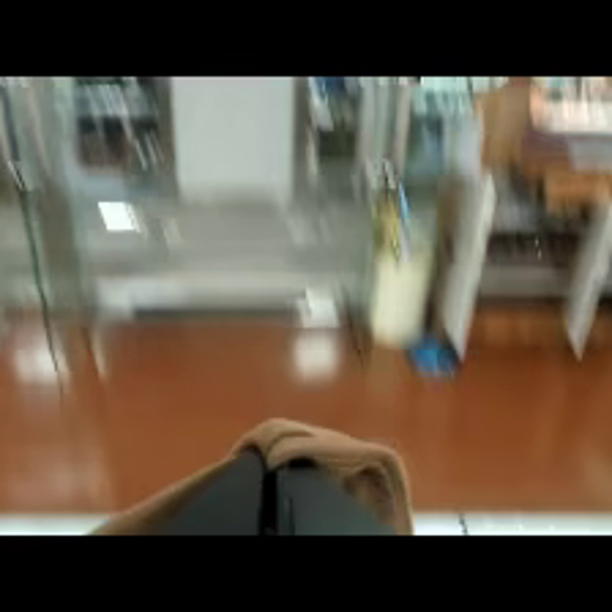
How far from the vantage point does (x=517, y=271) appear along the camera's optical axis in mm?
2519

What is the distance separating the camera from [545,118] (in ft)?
7.126

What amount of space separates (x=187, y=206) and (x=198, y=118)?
1.205ft

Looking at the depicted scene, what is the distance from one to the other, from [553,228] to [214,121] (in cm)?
138.9

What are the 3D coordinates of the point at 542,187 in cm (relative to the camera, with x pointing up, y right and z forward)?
(55.8, 100.7, 228.7)

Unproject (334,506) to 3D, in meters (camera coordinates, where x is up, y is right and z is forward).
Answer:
(-0.039, 0.016, 0.146)

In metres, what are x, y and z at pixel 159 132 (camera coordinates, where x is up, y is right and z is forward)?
(0.848, -0.432, 2.556)

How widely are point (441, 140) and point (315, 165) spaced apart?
1.684 ft

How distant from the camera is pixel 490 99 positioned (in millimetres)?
2164

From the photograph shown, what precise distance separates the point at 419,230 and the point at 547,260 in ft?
1.685

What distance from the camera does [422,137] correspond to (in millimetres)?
2366

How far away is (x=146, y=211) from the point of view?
8.930ft

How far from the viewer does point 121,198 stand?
2699 mm

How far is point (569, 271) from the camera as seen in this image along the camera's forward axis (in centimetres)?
248.3

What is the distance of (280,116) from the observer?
2.518m

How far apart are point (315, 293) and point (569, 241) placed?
1061 mm

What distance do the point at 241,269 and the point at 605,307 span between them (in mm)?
1502

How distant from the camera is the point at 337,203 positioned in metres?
2.664
